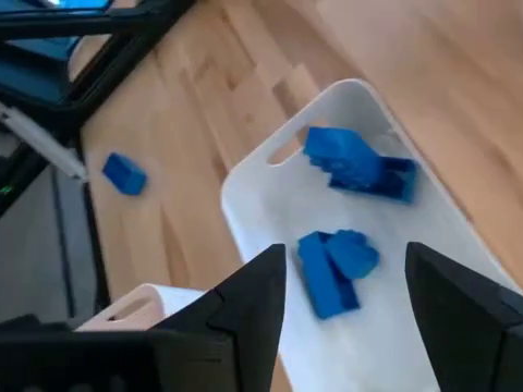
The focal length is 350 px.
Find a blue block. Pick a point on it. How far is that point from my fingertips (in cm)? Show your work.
Where the fingertips would meet: pixel (348, 257), depth: about 10.9 cm
Blue block: pixel (121, 170), depth: about 44.9 cm
Forward = object depth - fingertip depth = 44.9 - 10.9 = 34.0 cm
Right of the fingertips: about -25.7 cm
Down from the fingertips: about -5.3 cm
Total distance = sqrt(forward^2 + right^2 + down^2) = sqrt(34.0^2 + (-25.7)^2 + (-5.3)^2) = 42.9 cm
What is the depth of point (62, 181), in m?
0.55
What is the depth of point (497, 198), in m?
0.25
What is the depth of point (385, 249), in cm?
27.9
